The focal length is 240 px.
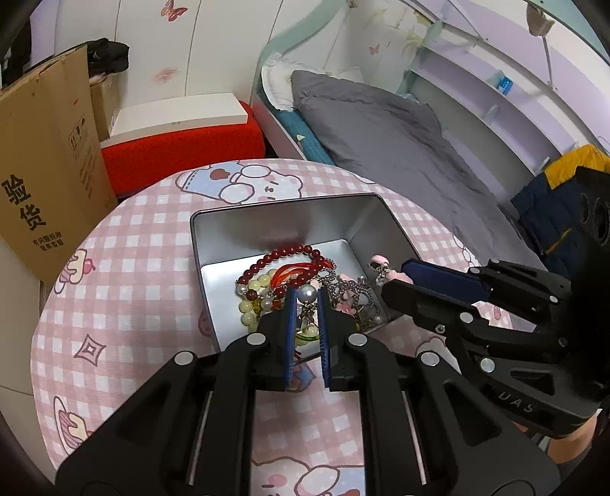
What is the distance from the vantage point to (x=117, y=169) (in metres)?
0.72

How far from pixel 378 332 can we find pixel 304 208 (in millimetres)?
121

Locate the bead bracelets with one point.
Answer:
(284,267)

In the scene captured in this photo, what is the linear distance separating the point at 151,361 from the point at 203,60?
1249 mm

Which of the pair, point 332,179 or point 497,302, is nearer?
point 497,302

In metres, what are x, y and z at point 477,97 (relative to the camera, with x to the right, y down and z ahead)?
(1.093, -0.880, 1.018)

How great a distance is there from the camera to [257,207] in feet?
0.46

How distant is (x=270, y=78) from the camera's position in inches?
38.54

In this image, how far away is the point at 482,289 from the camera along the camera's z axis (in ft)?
0.35

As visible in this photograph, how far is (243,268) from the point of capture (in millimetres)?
181

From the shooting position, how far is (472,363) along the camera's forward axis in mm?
65

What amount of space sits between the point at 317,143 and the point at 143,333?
854 mm

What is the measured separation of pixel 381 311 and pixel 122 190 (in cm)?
111.6

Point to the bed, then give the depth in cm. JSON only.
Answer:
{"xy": [381, 126], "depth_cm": 96.1}

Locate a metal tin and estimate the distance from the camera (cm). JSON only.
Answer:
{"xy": [236, 229], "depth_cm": 14.9}

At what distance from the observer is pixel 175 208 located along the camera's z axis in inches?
7.66

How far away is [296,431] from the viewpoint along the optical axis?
119mm

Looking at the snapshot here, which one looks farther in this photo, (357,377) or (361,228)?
(361,228)

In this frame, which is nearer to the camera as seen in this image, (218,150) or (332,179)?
(332,179)

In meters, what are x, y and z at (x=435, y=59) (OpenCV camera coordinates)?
(0.943, -1.287, 1.178)

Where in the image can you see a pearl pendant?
[307, 295]

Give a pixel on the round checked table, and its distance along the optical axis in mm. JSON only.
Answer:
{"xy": [126, 286], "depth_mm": 139}
